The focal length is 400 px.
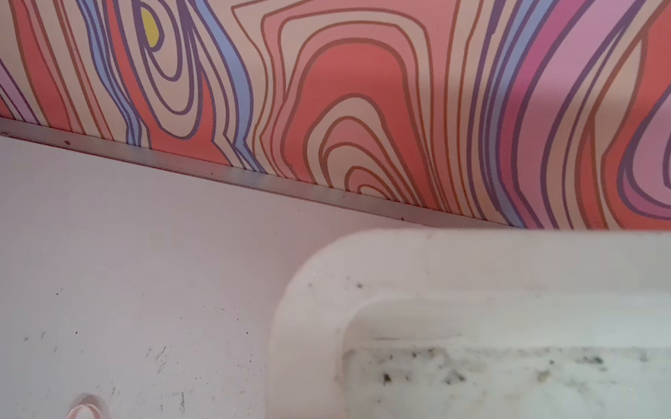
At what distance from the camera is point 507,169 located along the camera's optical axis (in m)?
0.404

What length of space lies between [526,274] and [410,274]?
0.077 ft

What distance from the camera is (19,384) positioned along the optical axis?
0.970 feet

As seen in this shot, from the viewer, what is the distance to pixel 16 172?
0.395 metres

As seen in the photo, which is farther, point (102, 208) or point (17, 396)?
point (102, 208)

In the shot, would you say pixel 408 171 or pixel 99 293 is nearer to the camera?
pixel 99 293

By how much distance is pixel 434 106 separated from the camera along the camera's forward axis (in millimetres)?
363

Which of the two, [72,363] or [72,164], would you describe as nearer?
[72,363]

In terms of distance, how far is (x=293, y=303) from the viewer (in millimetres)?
75

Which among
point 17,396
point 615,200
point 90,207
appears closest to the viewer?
point 17,396

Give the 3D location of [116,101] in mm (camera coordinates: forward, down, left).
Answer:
(406, -103, 228)

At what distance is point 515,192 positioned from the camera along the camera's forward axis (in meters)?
0.426

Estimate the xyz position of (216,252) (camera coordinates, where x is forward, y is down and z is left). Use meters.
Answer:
(0.380, 0.041, 0.118)

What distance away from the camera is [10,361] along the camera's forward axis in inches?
11.94

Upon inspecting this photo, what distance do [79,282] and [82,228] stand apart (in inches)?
2.19

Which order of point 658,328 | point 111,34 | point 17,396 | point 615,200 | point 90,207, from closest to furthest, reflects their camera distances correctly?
point 658,328 < point 17,396 < point 111,34 < point 90,207 < point 615,200

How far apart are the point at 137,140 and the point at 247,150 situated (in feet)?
0.431

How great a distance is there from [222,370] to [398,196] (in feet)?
0.830

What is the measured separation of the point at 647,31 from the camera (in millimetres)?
300

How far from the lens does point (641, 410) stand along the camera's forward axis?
4.29 inches

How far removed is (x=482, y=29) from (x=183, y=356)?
0.336 metres

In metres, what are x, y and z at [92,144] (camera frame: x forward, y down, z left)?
(0.444, -0.069, 0.281)

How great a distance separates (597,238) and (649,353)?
0.176 feet
